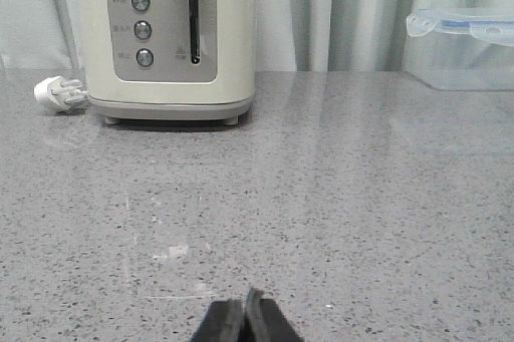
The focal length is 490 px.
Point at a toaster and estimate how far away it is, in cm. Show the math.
Location: (166, 59)
Edges: (85, 62), (254, 62)
Span in pixels = 254 - 85 = 169 px
True span: about 13.9 cm
Distance from the camera = focal length * true span / span in pixels = 490 * 13.9 / 169 = 40.3 cm
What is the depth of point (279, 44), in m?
0.649
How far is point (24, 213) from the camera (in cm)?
29.7
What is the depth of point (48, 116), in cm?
46.1
